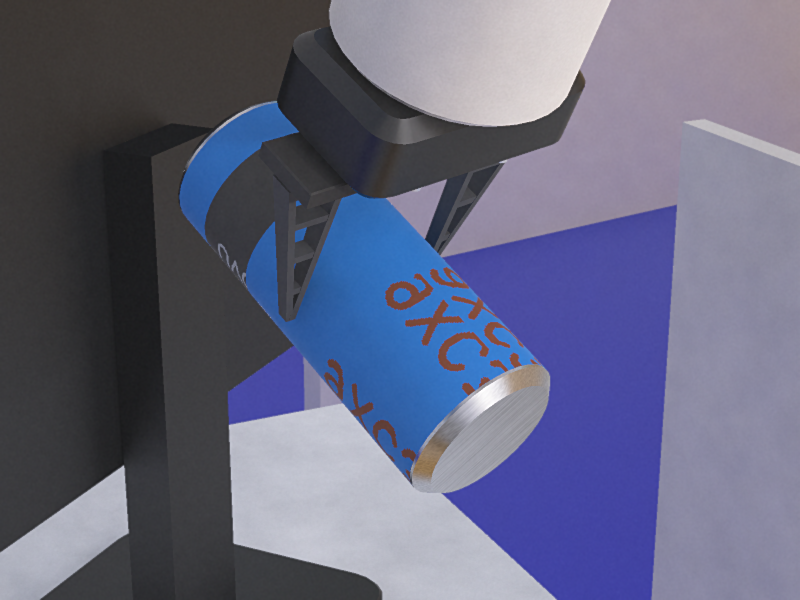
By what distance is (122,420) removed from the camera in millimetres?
743

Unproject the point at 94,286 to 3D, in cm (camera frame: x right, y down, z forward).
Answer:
(-13.7, -0.6, 71.0)

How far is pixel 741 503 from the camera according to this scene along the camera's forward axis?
1.198 metres

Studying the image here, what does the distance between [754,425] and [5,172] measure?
2.265 ft

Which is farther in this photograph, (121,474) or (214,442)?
(121,474)

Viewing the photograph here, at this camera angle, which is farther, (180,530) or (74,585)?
(74,585)

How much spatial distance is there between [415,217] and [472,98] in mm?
3416

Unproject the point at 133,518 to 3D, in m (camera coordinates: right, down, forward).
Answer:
(-0.128, 0.105, 0.759)

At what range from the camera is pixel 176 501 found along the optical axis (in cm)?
75.1

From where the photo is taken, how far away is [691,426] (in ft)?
4.080

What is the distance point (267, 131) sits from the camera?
50.2 cm

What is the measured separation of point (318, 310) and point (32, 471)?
0.856 ft

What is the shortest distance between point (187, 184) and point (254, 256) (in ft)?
0.122

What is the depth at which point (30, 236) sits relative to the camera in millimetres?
662

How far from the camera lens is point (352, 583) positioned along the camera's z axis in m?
0.875

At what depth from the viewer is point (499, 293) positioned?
3659 mm

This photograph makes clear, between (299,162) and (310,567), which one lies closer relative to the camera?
(299,162)
